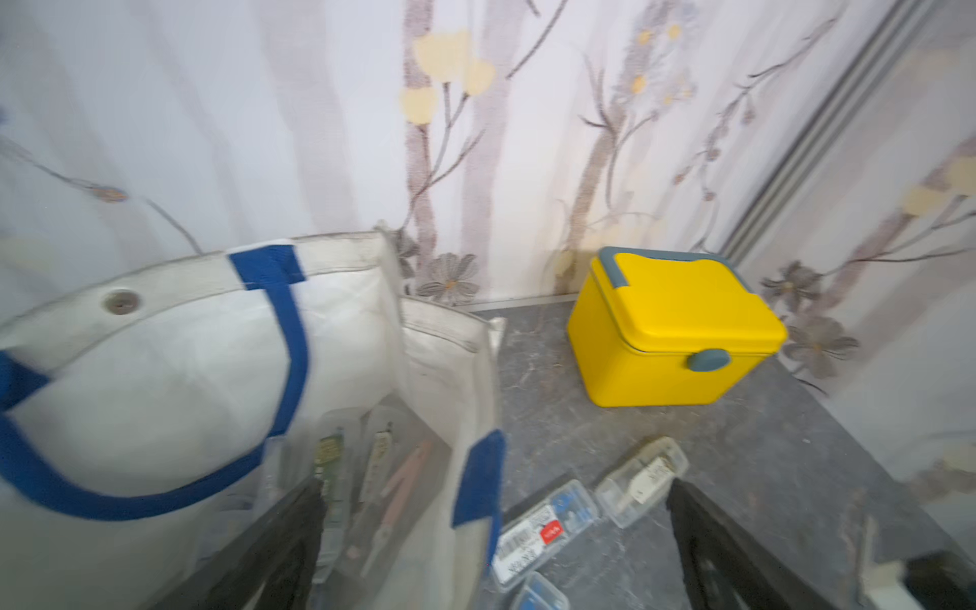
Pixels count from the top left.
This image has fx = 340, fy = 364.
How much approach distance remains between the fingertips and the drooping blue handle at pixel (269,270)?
15.3cm
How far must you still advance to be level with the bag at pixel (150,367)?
11.3cm
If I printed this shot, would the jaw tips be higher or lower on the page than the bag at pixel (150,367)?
lower
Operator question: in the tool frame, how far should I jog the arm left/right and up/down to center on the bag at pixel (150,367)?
left 21.9cm and down 4.4cm
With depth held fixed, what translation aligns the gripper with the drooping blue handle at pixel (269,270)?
left 15.4cm and up 0.2cm
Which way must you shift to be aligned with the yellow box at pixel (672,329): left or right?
right
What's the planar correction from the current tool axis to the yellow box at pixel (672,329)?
right 18.9cm and down 10.2cm
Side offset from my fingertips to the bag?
left 21.9cm
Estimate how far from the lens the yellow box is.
36.7cm
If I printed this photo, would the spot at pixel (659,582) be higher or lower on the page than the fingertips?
lower
